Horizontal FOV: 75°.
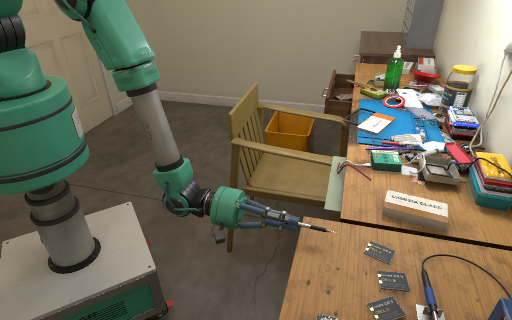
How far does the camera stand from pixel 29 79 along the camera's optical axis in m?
0.959

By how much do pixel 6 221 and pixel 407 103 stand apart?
234.3 centimetres

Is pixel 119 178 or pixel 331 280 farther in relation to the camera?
pixel 119 178

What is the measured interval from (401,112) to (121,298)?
1.373 metres

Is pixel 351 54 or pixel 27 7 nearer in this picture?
pixel 27 7

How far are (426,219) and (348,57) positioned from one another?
236.5cm

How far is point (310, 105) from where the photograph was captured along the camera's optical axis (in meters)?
3.226

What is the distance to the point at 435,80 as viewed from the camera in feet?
5.851

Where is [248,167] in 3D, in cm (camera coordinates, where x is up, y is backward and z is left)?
(-3.6, -158.3, 3.6)

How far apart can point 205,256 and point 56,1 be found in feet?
4.505

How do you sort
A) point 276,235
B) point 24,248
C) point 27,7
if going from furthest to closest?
point 27,7 → point 276,235 → point 24,248

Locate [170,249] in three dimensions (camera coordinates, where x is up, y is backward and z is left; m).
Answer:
(-0.485, -1.796, 0.463)

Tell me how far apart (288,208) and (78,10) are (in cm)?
163.1

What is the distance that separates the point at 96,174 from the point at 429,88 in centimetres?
222.8

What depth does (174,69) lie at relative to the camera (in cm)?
344.8

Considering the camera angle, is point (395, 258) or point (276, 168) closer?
point (395, 258)

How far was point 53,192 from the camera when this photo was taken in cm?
114.8

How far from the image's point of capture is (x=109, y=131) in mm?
3035

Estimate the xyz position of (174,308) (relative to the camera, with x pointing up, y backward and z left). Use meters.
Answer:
(-0.669, -1.494, 0.367)

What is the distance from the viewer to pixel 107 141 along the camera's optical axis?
9.417 feet

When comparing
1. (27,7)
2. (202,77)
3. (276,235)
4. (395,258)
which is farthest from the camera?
(202,77)

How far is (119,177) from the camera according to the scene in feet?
7.860

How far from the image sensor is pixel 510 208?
35.22 inches
